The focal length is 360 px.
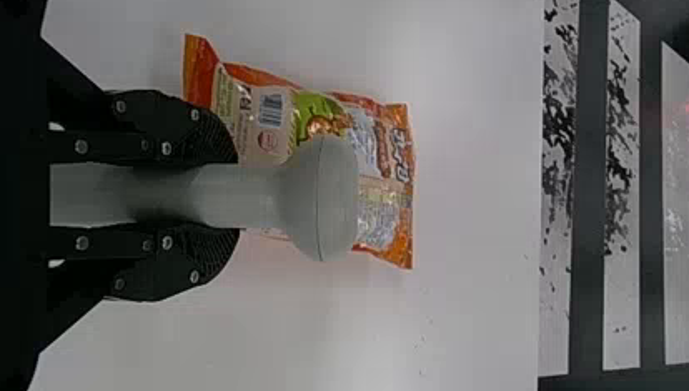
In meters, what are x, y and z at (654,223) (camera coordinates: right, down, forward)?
(2.034, 0.186, 2.309)

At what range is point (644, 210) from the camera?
226.5cm

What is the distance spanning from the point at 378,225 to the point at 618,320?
2380 mm

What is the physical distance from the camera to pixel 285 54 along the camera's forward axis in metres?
0.361

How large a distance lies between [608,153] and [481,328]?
2.189 m

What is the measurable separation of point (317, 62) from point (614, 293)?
93.62 inches

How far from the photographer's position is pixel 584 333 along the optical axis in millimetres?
1854

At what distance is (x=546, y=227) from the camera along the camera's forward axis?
1.757 m

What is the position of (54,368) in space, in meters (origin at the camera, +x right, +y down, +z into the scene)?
(-0.206, 0.123, 0.260)

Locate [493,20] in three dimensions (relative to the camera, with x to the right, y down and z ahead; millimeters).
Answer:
(214, -252, 511)

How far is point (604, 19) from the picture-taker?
2190mm

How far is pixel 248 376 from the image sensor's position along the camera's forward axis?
12.71 inches

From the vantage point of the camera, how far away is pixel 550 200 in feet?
5.853

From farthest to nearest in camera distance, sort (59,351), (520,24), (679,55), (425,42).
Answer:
1. (679,55)
2. (520,24)
3. (425,42)
4. (59,351)

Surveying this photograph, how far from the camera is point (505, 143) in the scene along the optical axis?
1.652ft

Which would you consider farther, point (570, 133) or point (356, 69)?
point (570, 133)

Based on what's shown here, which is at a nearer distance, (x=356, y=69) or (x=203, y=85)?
(x=203, y=85)

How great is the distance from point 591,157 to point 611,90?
0.520 meters

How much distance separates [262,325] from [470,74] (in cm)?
40.3

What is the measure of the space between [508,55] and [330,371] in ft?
1.593

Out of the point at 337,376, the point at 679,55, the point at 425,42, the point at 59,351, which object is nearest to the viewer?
the point at 59,351

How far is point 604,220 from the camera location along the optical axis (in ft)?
6.637

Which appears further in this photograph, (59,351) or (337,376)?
(337,376)
